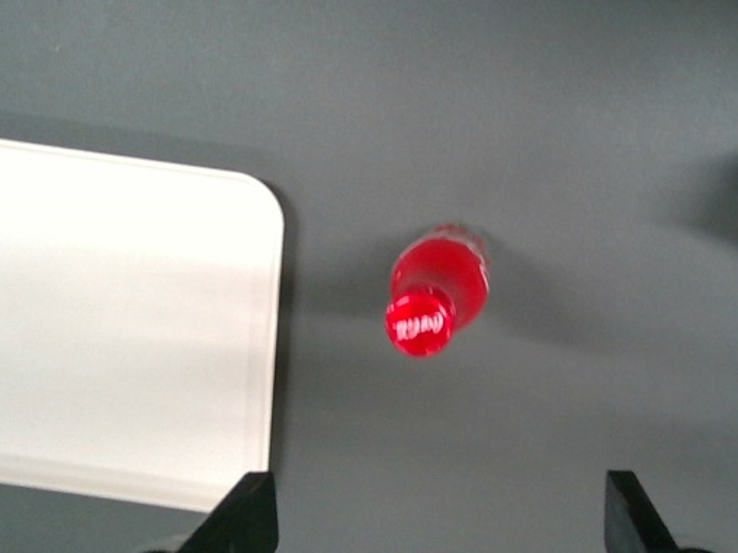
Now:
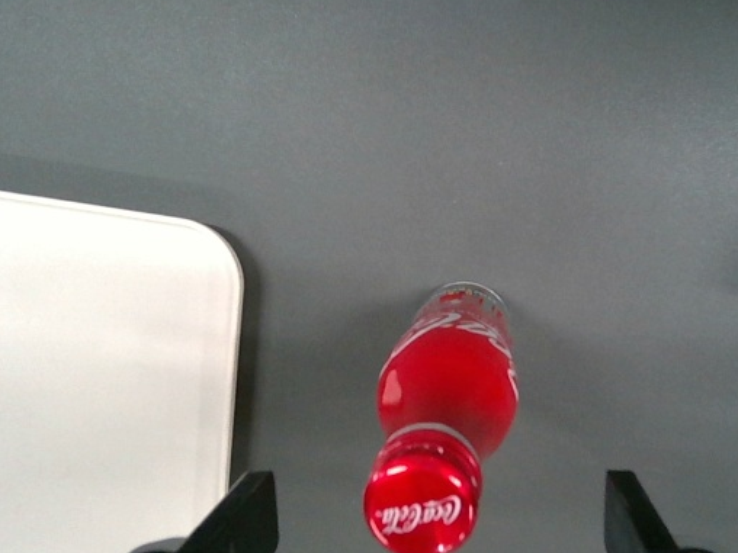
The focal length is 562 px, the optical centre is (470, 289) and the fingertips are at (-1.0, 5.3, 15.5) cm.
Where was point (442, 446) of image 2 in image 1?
[432, 290]
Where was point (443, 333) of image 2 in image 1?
[436, 241]
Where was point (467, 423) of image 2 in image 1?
[450, 291]
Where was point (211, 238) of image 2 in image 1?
[260, 189]
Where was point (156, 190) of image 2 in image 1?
[215, 153]
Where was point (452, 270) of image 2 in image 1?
[445, 211]
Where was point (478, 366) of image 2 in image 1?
[458, 260]
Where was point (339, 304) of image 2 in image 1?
[358, 239]
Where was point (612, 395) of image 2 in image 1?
[569, 308]
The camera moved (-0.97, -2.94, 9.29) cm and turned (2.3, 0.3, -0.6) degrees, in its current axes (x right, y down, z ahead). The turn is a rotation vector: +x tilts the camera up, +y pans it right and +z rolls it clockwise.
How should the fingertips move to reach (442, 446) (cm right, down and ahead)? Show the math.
Same point in image 1: (432, 290)
Lens distortion: small
Without the rotation = (432, 290) rotated by (-2.3, -0.3, 0.6) degrees = (429, 312)
Shift in y = 312 - 446 = -134 px
Pixels from centre = 312 - 289 = 23 px
Depth = (focal length * move down - pixels from centre * move ahead) / shift = (562 * (-2.94) - 23 * 9.29) / (-134) = (-1652.28 - 213.67) / (-134) = -1865.95 / (-134) = 13.9 cm
Right of the camera = (x - centre x) * depth / focal length = (442 - 470) * 13.9 / 562 = -0.7 cm
Down from the camera = (y - centre y) * depth / focal length = (446 - 289) * 13.9 / 562 = 3.9 cm
From the fingertips = (right, down, depth) - fingertips = (-0.7, 3.9, 13.9) - (-1.0, 5.3, 15.5) = (0.3, -1.4, -1.6) cm
Between the fingers? maybe
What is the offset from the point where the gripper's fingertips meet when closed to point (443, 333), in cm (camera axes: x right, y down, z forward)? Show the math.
Same point in image 1: (436, 241)
Lens distortion: small
Without the rotation = (436, 241) rotated by (-2.3, -0.3, 0.6) degrees = (434, 263)
Shift in y = 263 - 333 = -70 px
Pixels from centre = 263 - 289 = -26 px
Depth = (focal length * move down - pixels from centre * move ahead) / shift = (562 * (-2.94) - (-26) * 9.29) / (-70) = (-1652.28 - (-241.54)) / (-70) = -1410.74 / (-70) = 20.2 cm
Right of the camera = (x - centre x) * depth / focal length = (443 - 470) * 20.2 / 562 = -1.0 cm
Down from the camera = (y - centre y) * depth / focal length = (333 - 289) * 20.2 / 562 = 1.6 cm
From the fingertips = (right, down, depth) - fingertips = (-1.0, 1.6, 20.2) - (-1.0, 5.3, 15.5) = (0.0, -3.7, 4.7) cm
Between the fingers? no
